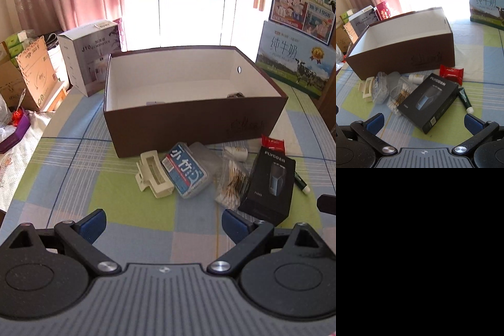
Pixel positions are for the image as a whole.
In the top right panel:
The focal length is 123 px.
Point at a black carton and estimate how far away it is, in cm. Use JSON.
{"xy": [429, 100], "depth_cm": 26.1}
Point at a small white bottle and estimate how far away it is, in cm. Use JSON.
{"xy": [416, 77], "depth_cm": 34.1}
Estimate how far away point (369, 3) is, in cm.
140.5
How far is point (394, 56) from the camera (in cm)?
33.0
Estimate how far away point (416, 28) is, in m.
0.51
